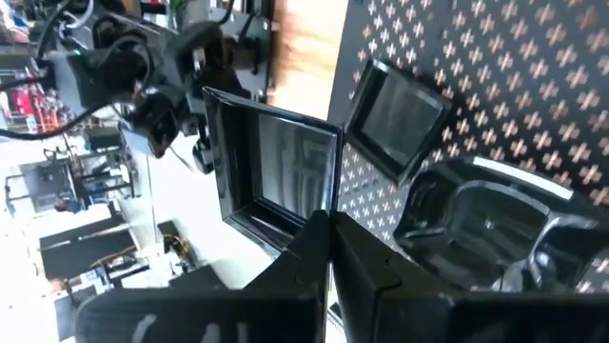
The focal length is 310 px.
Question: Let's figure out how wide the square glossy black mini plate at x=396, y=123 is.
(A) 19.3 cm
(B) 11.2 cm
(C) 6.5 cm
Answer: C

